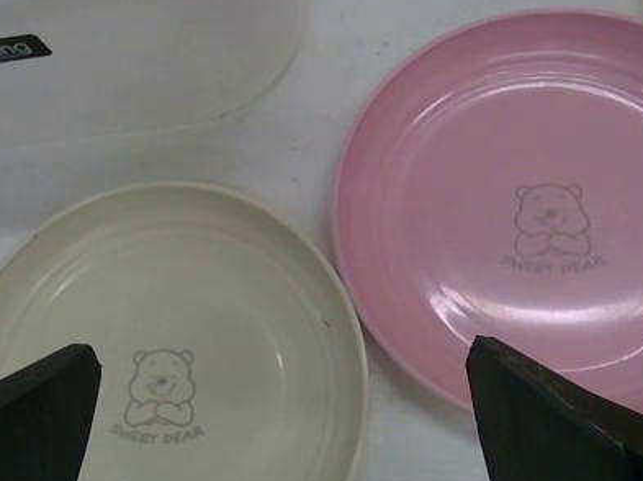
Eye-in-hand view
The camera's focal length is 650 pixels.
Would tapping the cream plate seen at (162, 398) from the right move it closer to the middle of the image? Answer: No.
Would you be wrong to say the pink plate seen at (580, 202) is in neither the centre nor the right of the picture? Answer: Yes.
